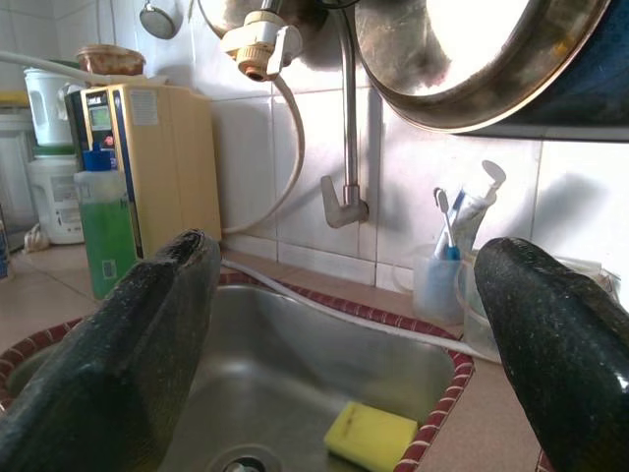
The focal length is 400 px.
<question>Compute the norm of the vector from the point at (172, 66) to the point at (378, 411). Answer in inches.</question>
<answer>27.1</answer>
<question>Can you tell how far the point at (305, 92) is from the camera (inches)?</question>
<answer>22.4</answer>
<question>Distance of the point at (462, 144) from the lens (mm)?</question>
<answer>451</answer>
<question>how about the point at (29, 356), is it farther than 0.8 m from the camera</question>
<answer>No</answer>
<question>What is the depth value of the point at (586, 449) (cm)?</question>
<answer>6.1</answer>
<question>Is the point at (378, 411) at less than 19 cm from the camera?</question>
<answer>No</answer>
